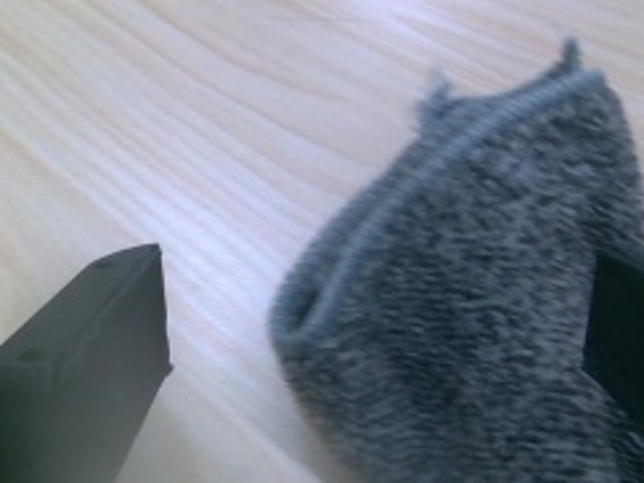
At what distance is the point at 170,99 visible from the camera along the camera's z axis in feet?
0.706

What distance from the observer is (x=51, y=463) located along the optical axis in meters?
0.065

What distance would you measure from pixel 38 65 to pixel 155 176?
0.081 meters

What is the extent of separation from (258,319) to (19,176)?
0.105 meters

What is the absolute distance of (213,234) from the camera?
0.185 meters

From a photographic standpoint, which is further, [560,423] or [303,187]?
[303,187]

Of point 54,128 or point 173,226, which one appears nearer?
point 173,226

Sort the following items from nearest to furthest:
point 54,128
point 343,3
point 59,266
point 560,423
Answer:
point 560,423 → point 59,266 → point 54,128 → point 343,3

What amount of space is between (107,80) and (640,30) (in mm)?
203

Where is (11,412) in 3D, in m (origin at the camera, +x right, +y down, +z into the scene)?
(-0.034, 0.019, 0.064)

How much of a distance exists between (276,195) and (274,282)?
3.2cm

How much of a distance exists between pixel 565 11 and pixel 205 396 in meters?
0.193

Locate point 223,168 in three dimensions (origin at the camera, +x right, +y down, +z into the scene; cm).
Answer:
(-3.4, -2.5, 19.8)

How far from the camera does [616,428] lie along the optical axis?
10.7 cm

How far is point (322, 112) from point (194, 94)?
0.162ft

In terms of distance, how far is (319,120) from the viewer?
205 mm

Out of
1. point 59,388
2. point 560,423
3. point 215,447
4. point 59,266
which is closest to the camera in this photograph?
point 59,388

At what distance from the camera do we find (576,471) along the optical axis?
103 millimetres

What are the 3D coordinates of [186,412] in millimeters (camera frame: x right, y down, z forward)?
(-37, 47, 158)

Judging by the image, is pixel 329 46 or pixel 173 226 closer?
pixel 173 226

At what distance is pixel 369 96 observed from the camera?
0.209m

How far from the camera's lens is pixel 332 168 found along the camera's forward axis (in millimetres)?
194

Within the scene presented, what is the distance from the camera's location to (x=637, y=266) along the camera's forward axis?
0.085m
